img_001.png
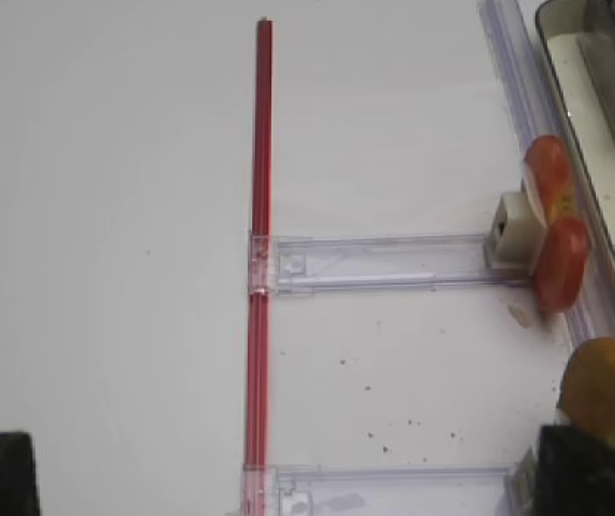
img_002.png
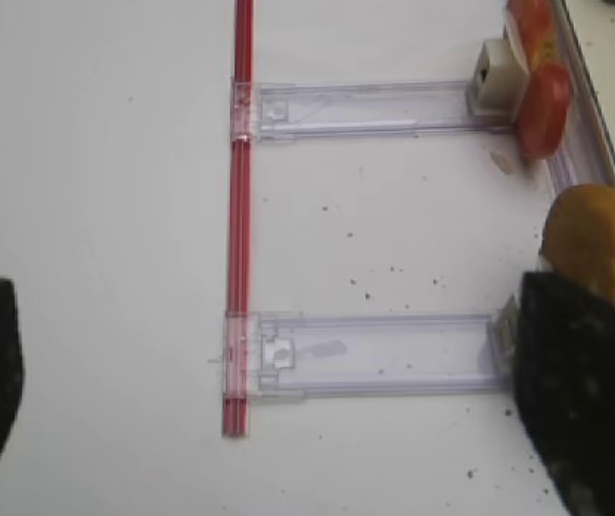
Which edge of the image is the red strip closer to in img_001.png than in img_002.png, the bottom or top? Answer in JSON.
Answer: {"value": "bottom"}
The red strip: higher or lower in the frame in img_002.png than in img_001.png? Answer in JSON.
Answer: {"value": "higher"}
